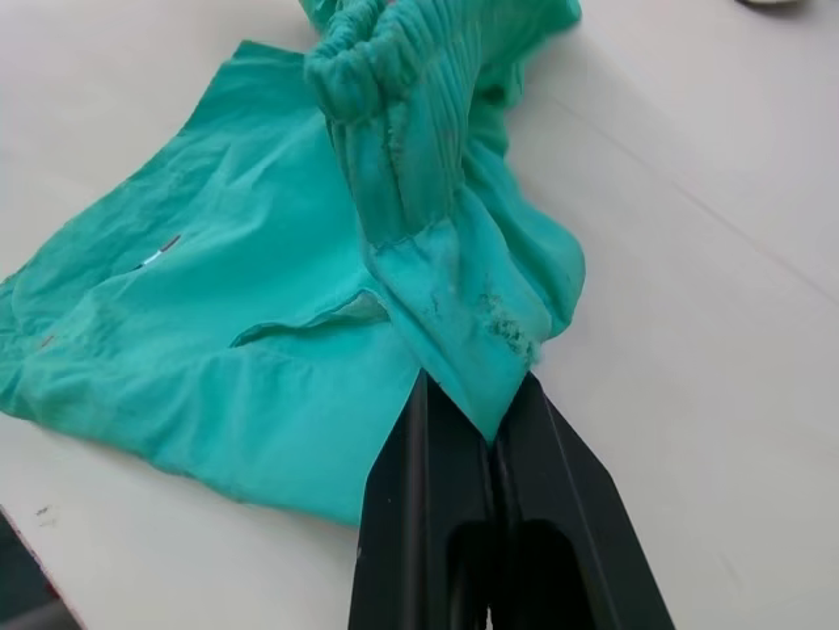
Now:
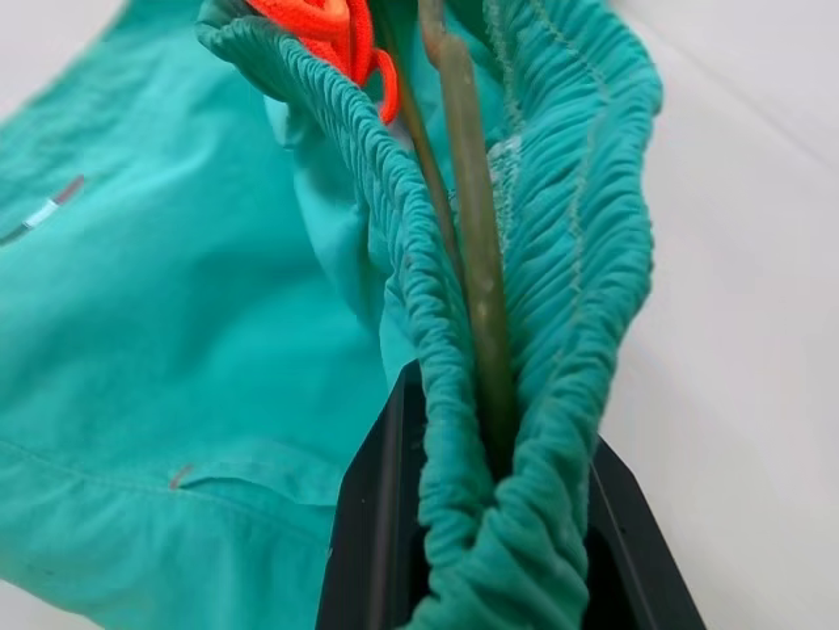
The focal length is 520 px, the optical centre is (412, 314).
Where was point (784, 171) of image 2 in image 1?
[677, 202]
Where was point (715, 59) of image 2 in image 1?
[620, 125]
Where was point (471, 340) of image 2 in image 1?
moved
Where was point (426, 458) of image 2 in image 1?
moved
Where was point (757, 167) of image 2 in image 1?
[656, 200]
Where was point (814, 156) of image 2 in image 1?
[699, 191]
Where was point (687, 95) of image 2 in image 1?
[601, 151]
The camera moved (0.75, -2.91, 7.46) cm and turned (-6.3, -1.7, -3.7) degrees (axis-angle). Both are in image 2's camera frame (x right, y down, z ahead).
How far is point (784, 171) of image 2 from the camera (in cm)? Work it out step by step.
In image 1: (677, 202)
Lens distortion: small
Without the rotation = (677, 202) rotated by (6.3, 1.7, 3.7) degrees = (714, 157)
Shift in x = 714 - 784 = -70 px
Pixels from centre = 714 - 412 = 302 px
Depth = (focal length × move right - pixels from centre × move ahead) / shift = (520 × 0.75 - 302 × 7.46) / (-70) = (390 - 2252.92) / (-70) = -1862.92 / (-70) = 26.6 cm
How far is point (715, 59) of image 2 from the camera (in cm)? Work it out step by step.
In image 1: (620, 125)
Lens distortion: small
Without the rotation = (620, 125) rotated by (6.3, 1.7, 3.7) degrees = (663, 70)
Shift in x = 663 - 715 = -52 px
Pixels from centre = 663 - 412 = 251 px
Depth = (focal length × move right - pixels from centre × move ahead) / shift = (520 × 0.75 - 251 × 7.46) / (-52) = (390 - 1872.46) / (-52) = -1482.46 / (-52) = 28.5 cm
